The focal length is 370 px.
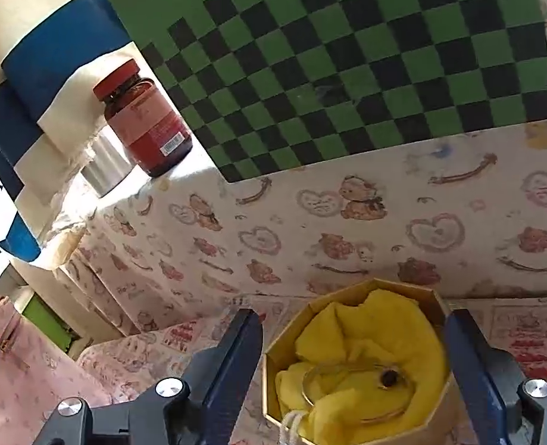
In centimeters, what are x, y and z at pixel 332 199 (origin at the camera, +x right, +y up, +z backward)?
(3.5, 1.4, -21.7)

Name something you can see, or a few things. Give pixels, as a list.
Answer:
- stiff bangle (355, 391)

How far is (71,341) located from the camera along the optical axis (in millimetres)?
1281

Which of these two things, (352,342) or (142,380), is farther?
(142,380)

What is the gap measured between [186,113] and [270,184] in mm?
73

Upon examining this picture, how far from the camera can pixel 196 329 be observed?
39.6 centimetres

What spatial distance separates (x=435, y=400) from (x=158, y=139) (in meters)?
0.283

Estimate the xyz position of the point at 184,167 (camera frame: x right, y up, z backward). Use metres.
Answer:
(-0.074, 0.044, -0.292)

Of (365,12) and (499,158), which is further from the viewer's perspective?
(499,158)

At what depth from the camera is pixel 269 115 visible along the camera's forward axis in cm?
16.4

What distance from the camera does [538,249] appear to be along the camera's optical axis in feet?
0.569

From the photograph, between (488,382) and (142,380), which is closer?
(488,382)

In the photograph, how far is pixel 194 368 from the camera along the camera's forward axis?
0.300ft

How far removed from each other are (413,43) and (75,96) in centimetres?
28.6

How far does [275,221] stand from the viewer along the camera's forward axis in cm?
25.7

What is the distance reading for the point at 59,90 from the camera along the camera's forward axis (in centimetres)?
26.4

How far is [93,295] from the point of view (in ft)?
1.771

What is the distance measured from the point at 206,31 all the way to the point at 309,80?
0.170ft
